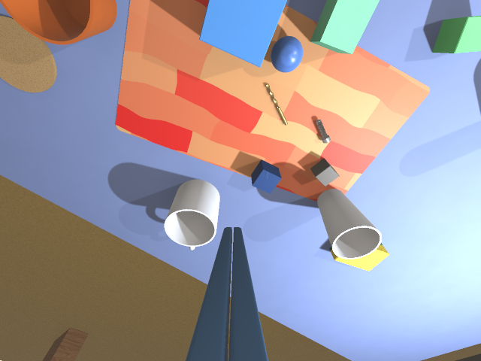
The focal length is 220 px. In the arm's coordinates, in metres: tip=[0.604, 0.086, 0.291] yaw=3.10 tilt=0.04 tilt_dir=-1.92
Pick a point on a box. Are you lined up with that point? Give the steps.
Box: pixel (242, 27)
Going straight down, the gripper lands at: (235, 116)
Offset right in the picture ≈ 0.008 m
Offset up in the picture ≈ 0.108 m
Picture right, in the arm's axes = (cos(yaw), sin(yaw)) = (cos(3.10), sin(3.10)) = (-0.999, 0.042)
Picture up, in the arm's axes = (-sin(yaw), cos(yaw)) = (-0.042, -0.999)
Move = offset right × picture right + offset up × picture up = 0.008 × (-0.999, 0.042) + 0.108 × (-0.042, -0.999) = (-0.013, -0.108) m
New position = tip + move = (0.604, 0.086) + (-0.013, -0.108) = (0.591, -0.022) m
Length of the move = √((-0.013)² + (-0.108)²) = 0.109 m
Lined up (within 0.02 m)? 0.109 ≥ 0.02, so no
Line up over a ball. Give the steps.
Ball: pixel (286, 54)
Going straight down, the gripper lands at: (235, 116)
Offset right in the picture ≈ 0.062 m
Offset up in the picture ≈ 0.084 m
Picture right, in the arm's axes = (cos(yaw), sin(yaw)) = (cos(3.10), sin(3.10)) = (-0.999, 0.042)
Picture up, in the arm's axes = (-sin(yaw), cos(yaw)) = (-0.042, -0.999)
Move = offset right × picture right + offset up × picture up = 0.062 × (-0.999, 0.042) + 0.084 × (-0.042, -0.999) = (-0.065, -0.081) m
New position = tip + move = (0.604, 0.086) + (-0.065, -0.081) = (0.539, 0.005) m
Length of the move = √((-0.065)² + (-0.081)²) = 0.104 m
Lined up already (within 0.02 m)? 0.104 ≥ 0.02, so no
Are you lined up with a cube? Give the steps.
Cube: pixel (265, 177)
Going straight down, the gripper lands at: (235, 116)
Offset right in the picture ≈ 0.048 m
Offset up in the picture ≈ -0.088 m
Picture right, in the arm's axes = (cos(yaw), sin(yaw)) = (cos(3.10), sin(3.10)) = (-0.999, 0.042)
Picture up, in the arm's axes = (-sin(yaw), cos(yaw)) = (-0.042, -0.999)
Move = offset right × picture right + offset up × picture up = 0.048 × (-0.999, 0.042) + (-0.088) × (-0.042, -0.999) = (-0.044, 0.090) m
New position = tip + move = (0.604, 0.086) + (-0.044, 0.090) = (0.560, 0.176) m
Length of the move = √((-0.044)² + 0.090²) = 0.100 m
Lined up (within 0.02 m)? 0.100 ≥ 0.02, so no
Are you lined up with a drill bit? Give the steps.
Drill bit: pixel (276, 104)
Going straight down, the gripper lands at: (235, 116)
Offset right in the picture ≈ 0.061 m
Offset up in the picture ≈ 0.018 m
Picture right, in the arm's axes = (cos(yaw), sin(yaw)) = (cos(3.10), sin(3.10)) = (-0.999, 0.042)
Picture up, in the arm's axes = (-sin(yaw), cos(yaw)) = (-0.042, -0.999)
Move = offset right × picture right + offset up × picture up = 0.061 × (-0.999, 0.042) + 0.018 × (-0.042, -0.999) = (-0.062, -0.015) m
New position = tip + move = (0.604, 0.086) + (-0.062, -0.015) = (0.542, 0.071) m
Length of the move = √((-0.062)² + (-0.015)²) = 0.064 m
Lined up (within 0.02 m)? 0.064 ≥ 0.02, so no
